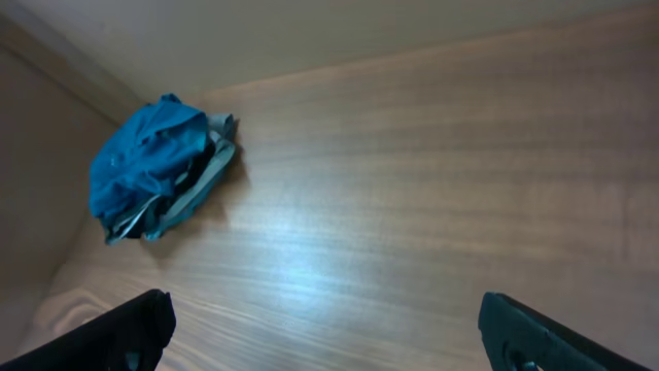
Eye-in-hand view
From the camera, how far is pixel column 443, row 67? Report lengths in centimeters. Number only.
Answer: 57.9
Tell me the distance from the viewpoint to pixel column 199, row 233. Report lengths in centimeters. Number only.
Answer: 65.8
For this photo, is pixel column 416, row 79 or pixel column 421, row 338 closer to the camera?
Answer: pixel column 421, row 338
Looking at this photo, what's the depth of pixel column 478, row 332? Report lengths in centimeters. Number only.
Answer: 38.0
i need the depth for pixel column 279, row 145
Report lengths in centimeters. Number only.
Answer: 67.3
